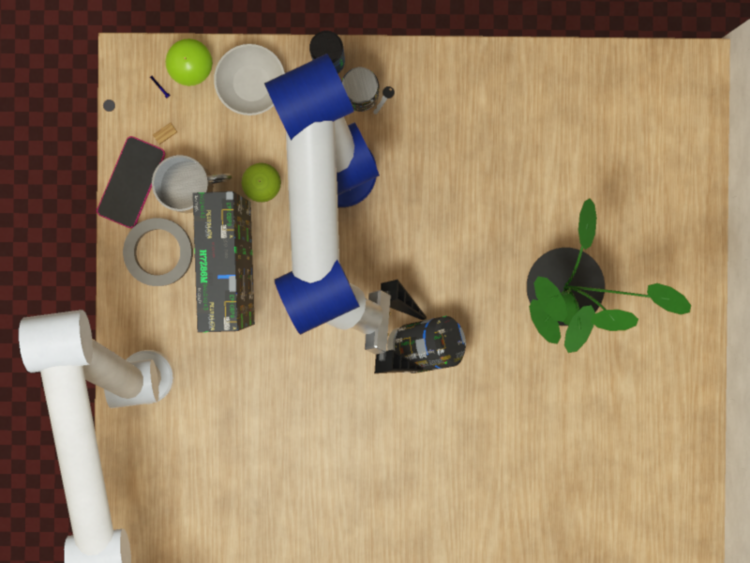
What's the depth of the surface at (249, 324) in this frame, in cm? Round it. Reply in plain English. The range from the camera to the surface at (249, 324) is 213 cm.
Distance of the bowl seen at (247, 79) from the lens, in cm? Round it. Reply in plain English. The range from the camera to the bowl seen at (247, 79) is 222 cm.
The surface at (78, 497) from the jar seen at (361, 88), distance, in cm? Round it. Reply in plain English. From the surface at (78, 497) to the jar seen at (361, 88) it is 80 cm.
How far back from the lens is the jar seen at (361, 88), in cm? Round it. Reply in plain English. The picture puts the jar seen at (361, 88) at a depth of 212 cm.
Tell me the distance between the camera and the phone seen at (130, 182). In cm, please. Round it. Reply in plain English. The range from the camera to the phone seen at (130, 182) is 221 cm.
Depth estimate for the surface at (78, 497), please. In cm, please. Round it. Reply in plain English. The surface at (78, 497) has a depth from the camera of 168 cm.
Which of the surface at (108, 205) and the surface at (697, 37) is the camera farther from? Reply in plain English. Comparing the surface at (697, 37) and the surface at (108, 205), the more distant object is the surface at (697, 37).
